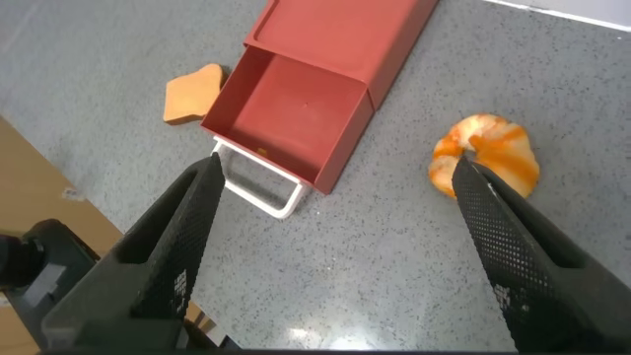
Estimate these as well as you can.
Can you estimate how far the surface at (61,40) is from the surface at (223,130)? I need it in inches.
around 22.9 inches
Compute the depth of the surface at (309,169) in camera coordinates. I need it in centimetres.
around 43.6 centimetres
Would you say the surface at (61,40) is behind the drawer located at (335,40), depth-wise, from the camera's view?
yep
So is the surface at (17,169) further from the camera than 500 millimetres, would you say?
yep
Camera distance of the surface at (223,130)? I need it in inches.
around 18.8 inches
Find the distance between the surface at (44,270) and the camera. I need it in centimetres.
around 56.3 centimetres
